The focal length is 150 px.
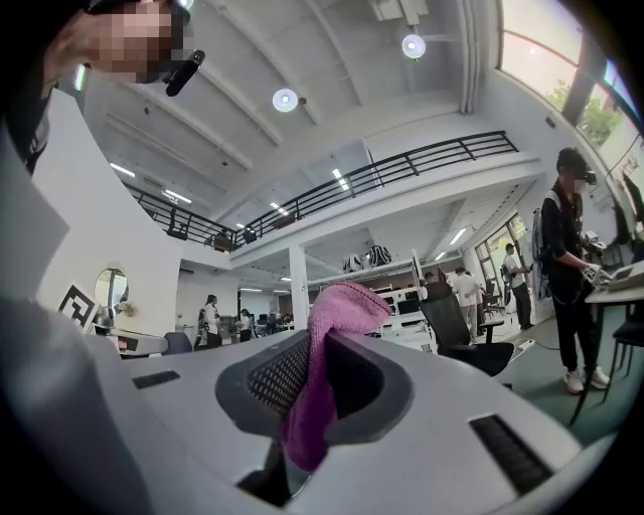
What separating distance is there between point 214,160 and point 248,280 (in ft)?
15.408

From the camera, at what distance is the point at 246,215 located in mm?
7318

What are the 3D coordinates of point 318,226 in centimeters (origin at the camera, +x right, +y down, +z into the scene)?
(-3.9, -54.0, 283.2)

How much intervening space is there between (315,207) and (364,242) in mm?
1560

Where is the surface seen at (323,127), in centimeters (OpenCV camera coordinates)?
(9.0, -383.6, 374.5)

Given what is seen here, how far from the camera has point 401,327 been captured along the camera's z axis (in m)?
2.462

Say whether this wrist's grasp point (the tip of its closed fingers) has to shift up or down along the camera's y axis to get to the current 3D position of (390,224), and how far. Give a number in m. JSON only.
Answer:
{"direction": "up", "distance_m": 0.689}

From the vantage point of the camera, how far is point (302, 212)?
3.528 m

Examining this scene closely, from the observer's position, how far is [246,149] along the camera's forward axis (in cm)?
436.2

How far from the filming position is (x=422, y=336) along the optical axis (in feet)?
6.331

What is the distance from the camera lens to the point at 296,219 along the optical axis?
3494 millimetres

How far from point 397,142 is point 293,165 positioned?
9.446 ft

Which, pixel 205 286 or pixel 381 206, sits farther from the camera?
pixel 205 286

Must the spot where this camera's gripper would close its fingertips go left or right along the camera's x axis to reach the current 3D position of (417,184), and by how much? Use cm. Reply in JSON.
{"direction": "right", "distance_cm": 151.2}

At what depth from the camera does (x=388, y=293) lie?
2044mm

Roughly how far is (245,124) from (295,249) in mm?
4411

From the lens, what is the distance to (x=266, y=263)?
4536mm

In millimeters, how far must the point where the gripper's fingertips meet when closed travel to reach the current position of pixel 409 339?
2707

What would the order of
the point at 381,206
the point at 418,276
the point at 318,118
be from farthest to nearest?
the point at 318,118 → the point at 381,206 → the point at 418,276

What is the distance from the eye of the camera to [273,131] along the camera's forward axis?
389.8 centimetres

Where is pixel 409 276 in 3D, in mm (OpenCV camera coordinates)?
(3691, 867, 5778)

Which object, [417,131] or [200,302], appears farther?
[200,302]

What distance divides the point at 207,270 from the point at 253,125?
16.172 feet

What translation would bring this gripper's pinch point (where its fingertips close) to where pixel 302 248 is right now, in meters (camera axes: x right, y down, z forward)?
(-0.368, -0.186, 3.006)

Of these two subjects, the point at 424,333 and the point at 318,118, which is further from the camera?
the point at 318,118

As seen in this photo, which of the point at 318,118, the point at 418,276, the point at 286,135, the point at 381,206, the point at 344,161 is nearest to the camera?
the point at 418,276

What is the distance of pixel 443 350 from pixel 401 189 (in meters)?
2.196
